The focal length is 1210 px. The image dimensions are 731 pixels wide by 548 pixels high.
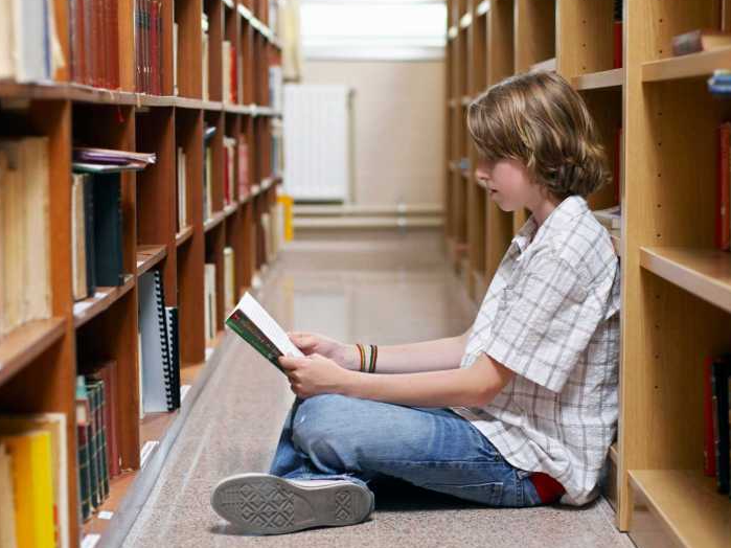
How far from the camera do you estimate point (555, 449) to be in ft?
7.44

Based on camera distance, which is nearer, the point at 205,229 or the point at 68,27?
the point at 68,27

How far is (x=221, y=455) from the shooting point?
2.76 m

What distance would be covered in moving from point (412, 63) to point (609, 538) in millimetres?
5899

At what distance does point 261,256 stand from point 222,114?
6.15 feet

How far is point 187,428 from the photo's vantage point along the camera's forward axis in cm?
301

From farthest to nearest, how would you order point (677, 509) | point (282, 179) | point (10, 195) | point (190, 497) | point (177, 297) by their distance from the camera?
point (282, 179), point (177, 297), point (190, 497), point (677, 509), point (10, 195)

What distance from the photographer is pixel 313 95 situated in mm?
7631

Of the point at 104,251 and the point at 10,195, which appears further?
the point at 104,251

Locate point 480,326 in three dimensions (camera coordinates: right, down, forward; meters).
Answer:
(0.22, 0.10, 2.34)

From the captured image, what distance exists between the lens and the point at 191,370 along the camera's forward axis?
3.36 metres

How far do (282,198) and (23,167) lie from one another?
5275mm

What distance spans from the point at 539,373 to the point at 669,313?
10.1 inches

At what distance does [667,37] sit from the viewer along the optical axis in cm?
212

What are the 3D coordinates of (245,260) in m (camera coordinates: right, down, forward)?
(-0.51, -0.06, 5.08)

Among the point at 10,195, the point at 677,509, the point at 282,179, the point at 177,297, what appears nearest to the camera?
the point at 10,195

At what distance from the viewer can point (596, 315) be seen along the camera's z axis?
7.14 feet

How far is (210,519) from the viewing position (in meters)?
2.31

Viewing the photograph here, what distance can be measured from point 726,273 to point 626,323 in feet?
1.10

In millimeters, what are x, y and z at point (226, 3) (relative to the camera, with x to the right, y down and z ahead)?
(-516, -1003, 4453)

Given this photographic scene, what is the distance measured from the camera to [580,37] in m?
2.72

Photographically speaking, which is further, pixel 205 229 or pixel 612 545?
pixel 205 229

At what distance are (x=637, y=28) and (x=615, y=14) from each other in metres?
0.58
